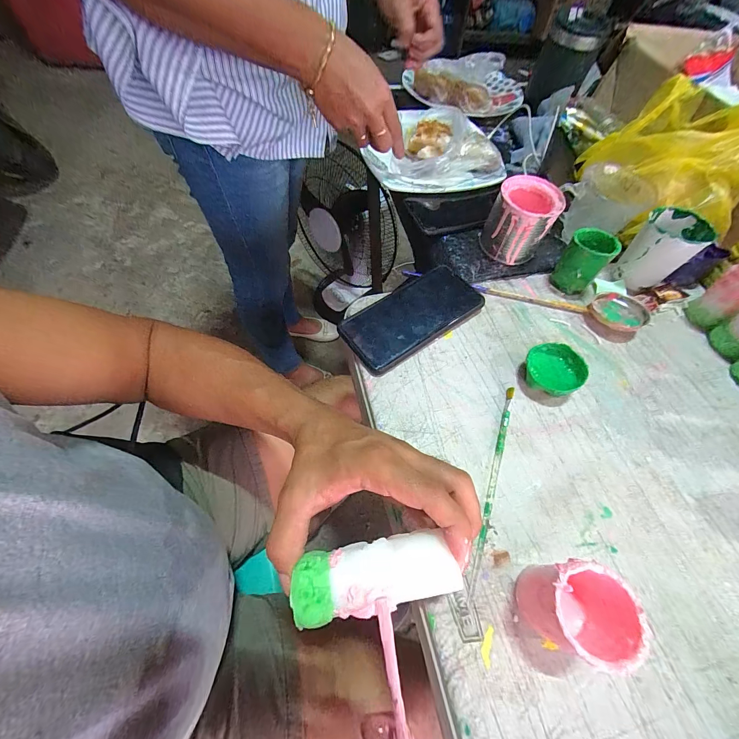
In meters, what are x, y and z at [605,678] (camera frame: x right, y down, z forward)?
(0.161, 0.211, 0.219)

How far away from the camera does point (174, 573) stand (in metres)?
0.279

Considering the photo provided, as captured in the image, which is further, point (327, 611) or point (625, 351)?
point (625, 351)

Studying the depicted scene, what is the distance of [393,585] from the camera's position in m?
0.193

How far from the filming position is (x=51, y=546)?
0.195m

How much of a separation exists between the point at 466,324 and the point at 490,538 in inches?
8.52

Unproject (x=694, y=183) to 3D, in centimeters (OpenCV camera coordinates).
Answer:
(38.9, -22.2, 38.2)

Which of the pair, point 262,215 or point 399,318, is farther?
point 262,215

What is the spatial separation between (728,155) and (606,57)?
1.120 ft

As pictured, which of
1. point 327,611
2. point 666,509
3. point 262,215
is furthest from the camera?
point 262,215

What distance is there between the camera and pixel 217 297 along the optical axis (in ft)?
4.781

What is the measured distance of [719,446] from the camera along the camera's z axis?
1.005 ft

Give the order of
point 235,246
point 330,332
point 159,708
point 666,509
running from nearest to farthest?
point 159,708 → point 666,509 → point 235,246 → point 330,332

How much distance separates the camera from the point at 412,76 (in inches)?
22.72

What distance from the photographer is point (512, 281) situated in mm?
406

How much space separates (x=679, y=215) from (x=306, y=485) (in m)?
0.514

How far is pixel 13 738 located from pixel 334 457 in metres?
0.203

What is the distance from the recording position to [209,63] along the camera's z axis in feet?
1.379

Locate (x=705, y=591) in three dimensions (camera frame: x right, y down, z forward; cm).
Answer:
(25.7, 17.0, 24.5)

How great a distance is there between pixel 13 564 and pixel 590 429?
0.432 meters

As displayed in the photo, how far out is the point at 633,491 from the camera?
0.924 feet

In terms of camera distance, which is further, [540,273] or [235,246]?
[235,246]

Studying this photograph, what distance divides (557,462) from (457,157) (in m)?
0.412
